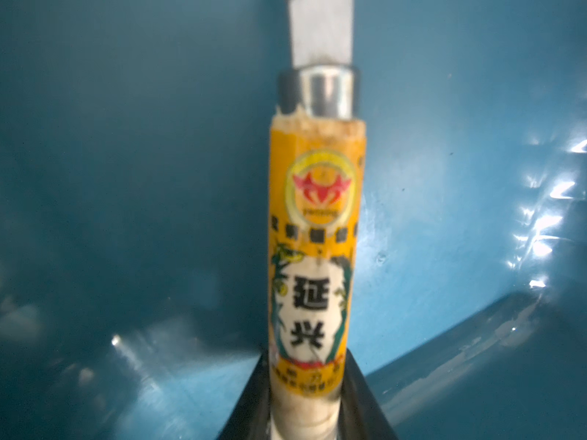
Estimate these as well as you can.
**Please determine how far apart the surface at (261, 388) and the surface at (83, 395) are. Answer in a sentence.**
Between the surface at (261, 388) and the surface at (83, 395), the distance is 59 mm.

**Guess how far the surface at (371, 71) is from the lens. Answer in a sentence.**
The surface at (371, 71) sits 72 mm from the camera.

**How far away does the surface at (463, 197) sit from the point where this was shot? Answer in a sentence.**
From the lens, the surface at (463, 197) is about 102 mm away.

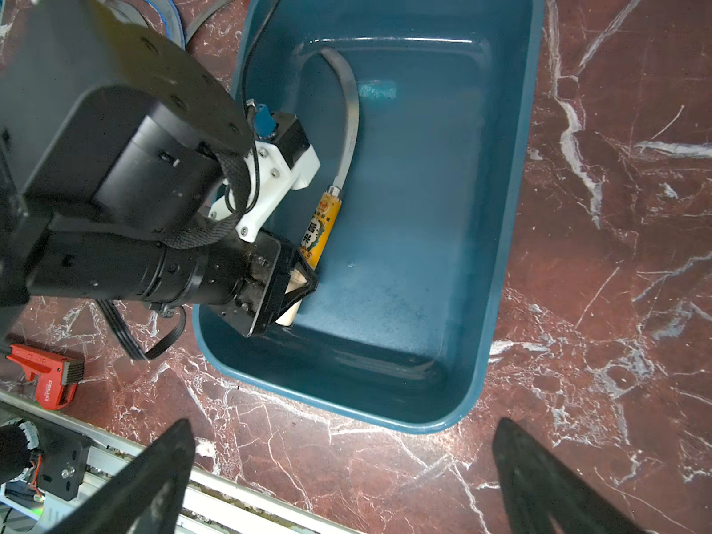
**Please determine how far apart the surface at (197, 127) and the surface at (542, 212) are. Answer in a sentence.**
Between the surface at (197, 127) and the surface at (542, 212), the distance is 292 mm.

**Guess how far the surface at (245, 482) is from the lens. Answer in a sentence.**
The surface at (245, 482) sits 326 mm from the camera.

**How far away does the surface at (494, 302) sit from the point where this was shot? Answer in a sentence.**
From the lens, the surface at (494, 302) is about 221 mm away.

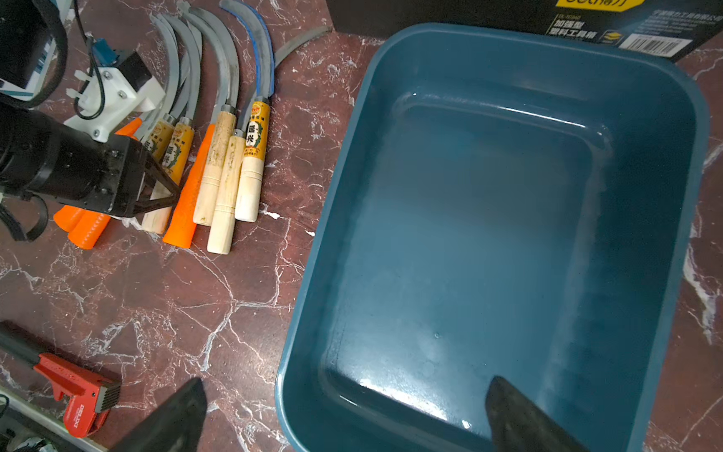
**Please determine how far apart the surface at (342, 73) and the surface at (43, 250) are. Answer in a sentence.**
Between the surface at (342, 73) and the surface at (43, 250), the distance is 457 mm.

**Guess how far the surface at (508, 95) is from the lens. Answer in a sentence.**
The surface at (508, 95) sits 287 mm from the camera.

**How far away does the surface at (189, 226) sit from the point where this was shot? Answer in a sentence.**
From the lens, the surface at (189, 226) is about 315 mm away.

